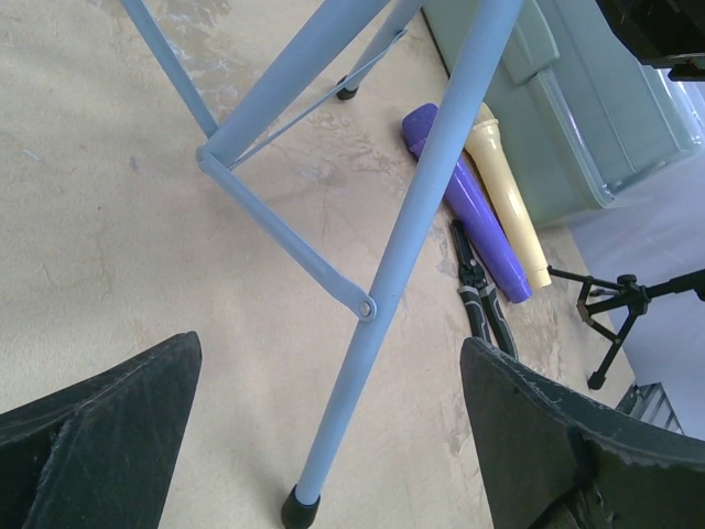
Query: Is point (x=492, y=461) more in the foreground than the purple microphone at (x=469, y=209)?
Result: Yes
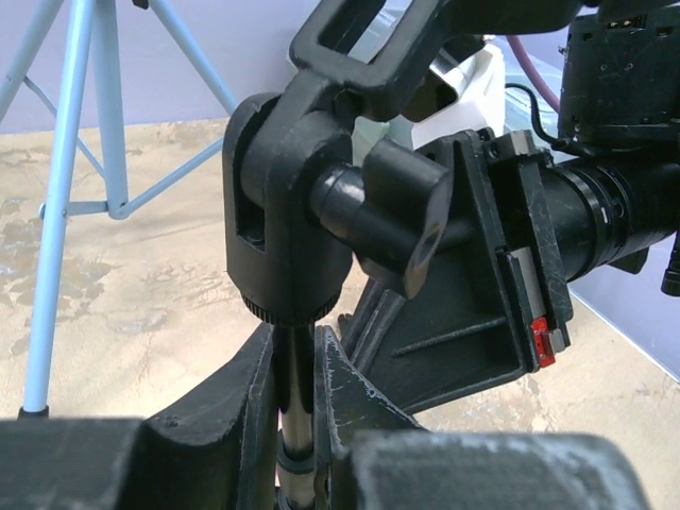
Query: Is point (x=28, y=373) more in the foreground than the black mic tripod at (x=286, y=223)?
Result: No
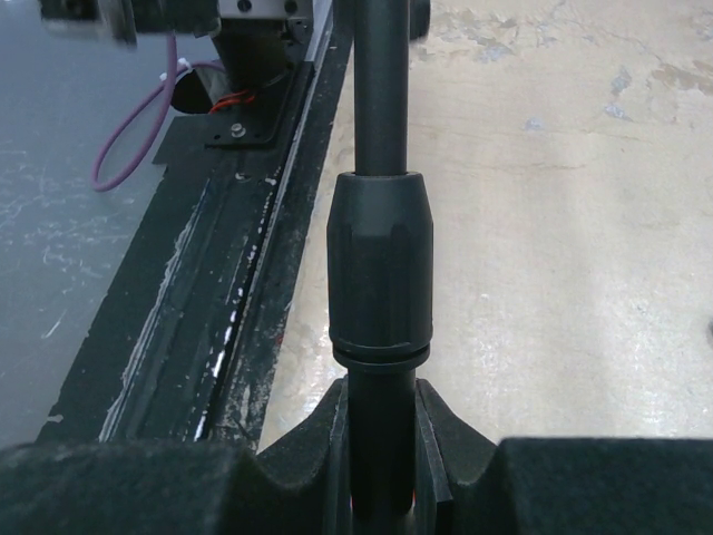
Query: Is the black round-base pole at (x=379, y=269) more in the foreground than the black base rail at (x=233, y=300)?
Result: Yes
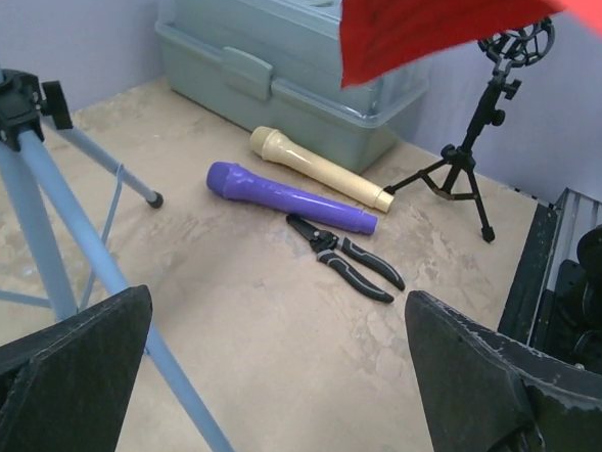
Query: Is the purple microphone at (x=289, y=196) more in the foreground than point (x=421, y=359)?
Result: No
